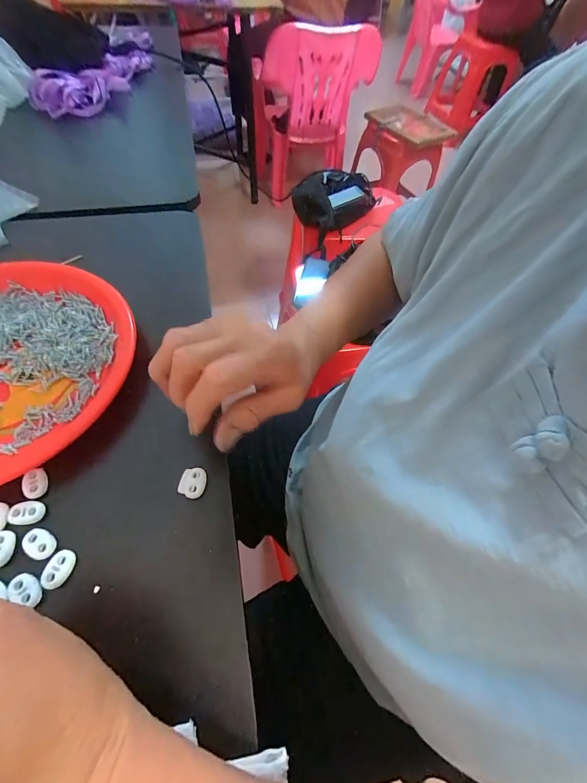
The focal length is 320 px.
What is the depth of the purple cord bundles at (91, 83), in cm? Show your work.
Endpoints: (28, 98), (152, 68)
Actual span ~ 21.7 cm
Span in the image = sqrt((152 - 28)**2 + (98 - 68)**2) = 128 px
Distance from the camera = focal length * actual span / span in the image = 320 * 21.7 / 128 = 54.2 cm
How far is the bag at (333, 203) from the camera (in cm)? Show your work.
Endpoints: (299, 220), (365, 176)
Actual span ~ 22.3 cm
Span in the image = sqrt((365 - 299)**2 + (220 - 176)**2) = 79 px
Distance from the camera = focal length * actual span / span in the image = 320 * 22.3 / 79 = 90.3 cm
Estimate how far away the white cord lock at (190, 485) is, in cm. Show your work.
Endpoints: (192, 468), (192, 500)
Actual span ~ 2.4 cm
Span in the image = 500 - 468 = 32 px
Distance from the camera = focal length * actual span / span in the image = 320 * 2.4 / 32 = 24.0 cm
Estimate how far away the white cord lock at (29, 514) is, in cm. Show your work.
Endpoints: (8, 513), (45, 513)
Actual span ~ 2.6 cm
Span in the image = 45 - 8 = 37 px
Distance from the camera = focal length * actual span / span in the image = 320 * 2.6 / 37 = 22.5 cm
